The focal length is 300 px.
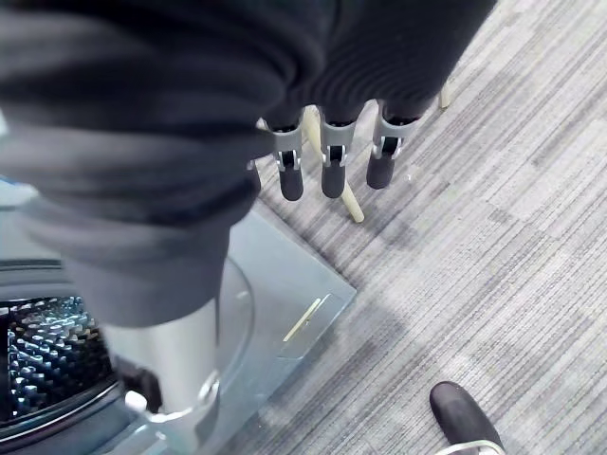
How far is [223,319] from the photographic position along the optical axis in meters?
0.34

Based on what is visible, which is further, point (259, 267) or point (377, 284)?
point (377, 284)

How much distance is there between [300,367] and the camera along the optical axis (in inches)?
23.70

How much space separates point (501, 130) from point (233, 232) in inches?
24.03

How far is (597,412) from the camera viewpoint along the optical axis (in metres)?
0.42

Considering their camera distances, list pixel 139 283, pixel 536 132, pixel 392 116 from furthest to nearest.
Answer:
pixel 536 132
pixel 392 116
pixel 139 283

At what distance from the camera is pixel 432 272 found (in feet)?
1.86

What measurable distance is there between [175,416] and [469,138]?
0.71m

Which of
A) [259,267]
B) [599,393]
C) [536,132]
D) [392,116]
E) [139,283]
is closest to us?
[139,283]

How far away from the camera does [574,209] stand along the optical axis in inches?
20.26

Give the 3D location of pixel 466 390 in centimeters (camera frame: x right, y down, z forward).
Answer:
(29.0, 24.3, 49.3)

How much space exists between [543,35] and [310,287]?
75.5 cm

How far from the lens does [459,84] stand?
67.6 centimetres

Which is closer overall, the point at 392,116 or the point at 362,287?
the point at 392,116

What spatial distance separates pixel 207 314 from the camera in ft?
0.26

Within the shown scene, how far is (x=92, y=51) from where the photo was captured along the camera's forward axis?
0.04 meters

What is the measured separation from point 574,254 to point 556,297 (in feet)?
0.26

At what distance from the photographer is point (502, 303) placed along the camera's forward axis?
51.3cm

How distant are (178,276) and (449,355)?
22.54 inches

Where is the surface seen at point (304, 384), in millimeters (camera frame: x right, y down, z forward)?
(31, 279, 587)

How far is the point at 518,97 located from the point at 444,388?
1.921 feet

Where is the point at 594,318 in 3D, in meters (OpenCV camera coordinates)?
(0.474, 0.118, 0.461)

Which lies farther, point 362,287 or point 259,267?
point 362,287
